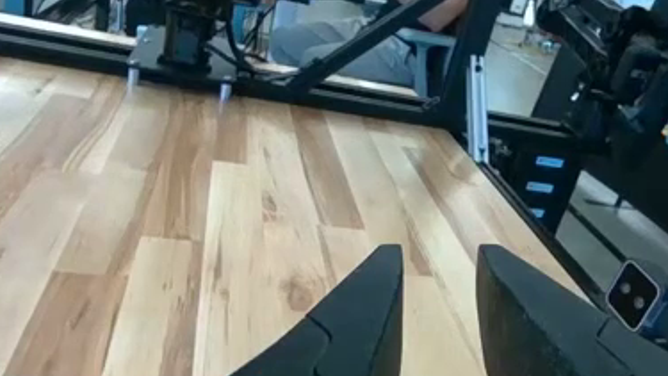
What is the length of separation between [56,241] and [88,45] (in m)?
0.417

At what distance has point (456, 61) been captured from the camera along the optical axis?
0.768m

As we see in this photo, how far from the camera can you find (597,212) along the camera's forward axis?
315.4 centimetres

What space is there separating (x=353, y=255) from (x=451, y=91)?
402mm

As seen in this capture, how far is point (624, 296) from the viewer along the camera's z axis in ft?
1.437

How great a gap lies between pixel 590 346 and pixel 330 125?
67.0 centimetres

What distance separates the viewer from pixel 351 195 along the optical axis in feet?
1.845

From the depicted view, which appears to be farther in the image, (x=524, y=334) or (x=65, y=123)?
(x=65, y=123)

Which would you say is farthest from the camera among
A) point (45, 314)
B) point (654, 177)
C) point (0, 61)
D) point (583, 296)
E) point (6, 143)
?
point (654, 177)

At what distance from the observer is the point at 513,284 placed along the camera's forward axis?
0.085 m

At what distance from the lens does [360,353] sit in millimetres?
65

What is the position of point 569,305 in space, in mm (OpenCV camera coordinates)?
(32, 16, 76)

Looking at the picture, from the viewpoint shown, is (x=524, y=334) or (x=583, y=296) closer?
(x=524, y=334)

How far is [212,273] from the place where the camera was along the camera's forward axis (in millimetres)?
406

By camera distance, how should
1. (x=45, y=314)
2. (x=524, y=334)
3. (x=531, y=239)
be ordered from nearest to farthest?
1. (x=524, y=334)
2. (x=45, y=314)
3. (x=531, y=239)

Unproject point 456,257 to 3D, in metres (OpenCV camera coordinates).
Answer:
(0.108, 0.060, 0.494)

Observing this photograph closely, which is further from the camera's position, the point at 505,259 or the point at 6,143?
the point at 6,143

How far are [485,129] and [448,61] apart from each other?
0.355 ft

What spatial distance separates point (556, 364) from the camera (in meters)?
0.067

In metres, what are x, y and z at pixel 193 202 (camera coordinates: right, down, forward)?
(-0.113, 0.011, 0.487)

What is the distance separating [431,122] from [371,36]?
0.156 m

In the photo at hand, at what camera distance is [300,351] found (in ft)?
0.216

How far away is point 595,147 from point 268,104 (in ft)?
1.661
